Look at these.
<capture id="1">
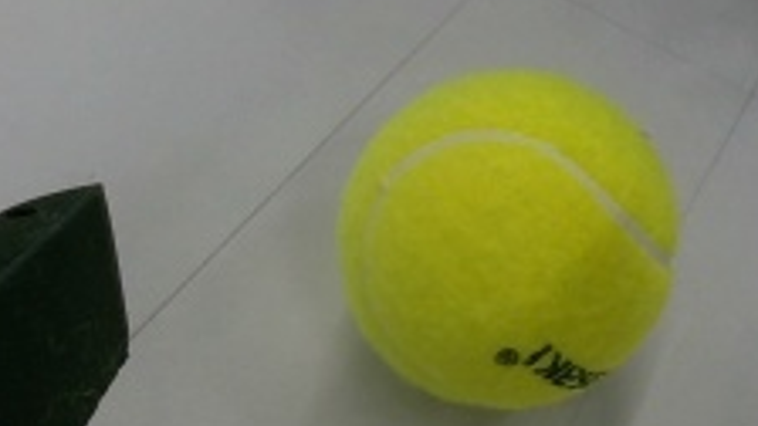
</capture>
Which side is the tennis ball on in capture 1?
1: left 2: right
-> 2
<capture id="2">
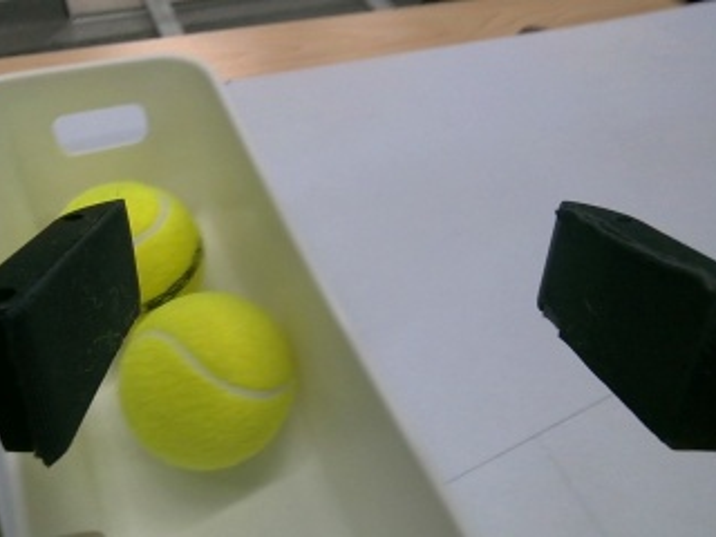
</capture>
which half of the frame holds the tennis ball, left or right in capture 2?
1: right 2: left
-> 2
